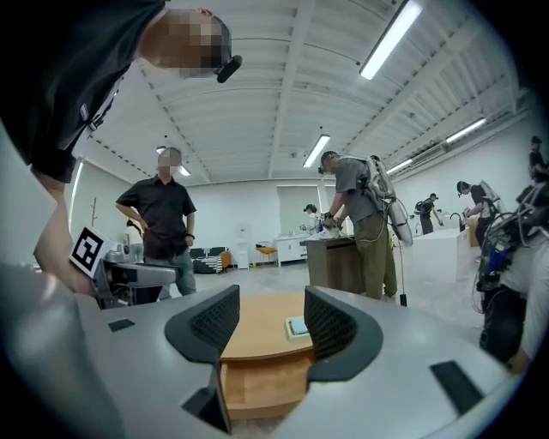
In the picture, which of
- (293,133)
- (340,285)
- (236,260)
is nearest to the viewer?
(340,285)

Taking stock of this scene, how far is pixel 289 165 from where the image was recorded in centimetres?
346.4

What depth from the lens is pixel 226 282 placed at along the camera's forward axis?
2.23 meters

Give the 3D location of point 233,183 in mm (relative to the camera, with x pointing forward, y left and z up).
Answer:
(3734, 1200, 1191)

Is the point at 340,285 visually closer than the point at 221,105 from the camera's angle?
Yes

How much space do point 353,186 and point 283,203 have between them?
306.6 cm

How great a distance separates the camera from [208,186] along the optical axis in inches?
141.59

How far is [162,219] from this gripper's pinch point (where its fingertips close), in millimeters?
957

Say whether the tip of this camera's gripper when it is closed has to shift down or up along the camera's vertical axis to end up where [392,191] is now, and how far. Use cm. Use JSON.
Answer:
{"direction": "up", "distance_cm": 27.9}

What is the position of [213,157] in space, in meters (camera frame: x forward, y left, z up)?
(2.673, 1.404, 1.519)

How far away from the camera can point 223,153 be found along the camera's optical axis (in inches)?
103.04

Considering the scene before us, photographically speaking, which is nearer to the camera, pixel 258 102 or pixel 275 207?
pixel 258 102

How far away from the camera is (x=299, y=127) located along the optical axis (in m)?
2.08

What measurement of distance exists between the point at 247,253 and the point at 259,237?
58.5cm

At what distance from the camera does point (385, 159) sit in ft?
9.68

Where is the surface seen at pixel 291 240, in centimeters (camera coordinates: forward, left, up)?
(330.2, -46.2, -47.3)

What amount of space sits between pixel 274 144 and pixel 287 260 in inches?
106.90

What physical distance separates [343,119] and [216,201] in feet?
12.01

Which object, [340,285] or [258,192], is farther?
[258,192]

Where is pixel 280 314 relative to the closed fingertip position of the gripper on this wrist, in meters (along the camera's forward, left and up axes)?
(0.417, -0.038, -0.372)

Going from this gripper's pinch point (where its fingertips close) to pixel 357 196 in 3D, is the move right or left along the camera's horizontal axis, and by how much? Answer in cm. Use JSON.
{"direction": "right", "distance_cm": 65.2}

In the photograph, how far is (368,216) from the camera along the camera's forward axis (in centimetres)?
82.3

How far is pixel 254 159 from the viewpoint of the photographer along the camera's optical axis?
9.817 ft

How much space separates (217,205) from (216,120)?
2.31 meters

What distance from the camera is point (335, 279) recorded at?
104.6 centimetres

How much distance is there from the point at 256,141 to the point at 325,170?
71.16 inches

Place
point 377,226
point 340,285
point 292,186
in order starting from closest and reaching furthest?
point 377,226 < point 340,285 < point 292,186
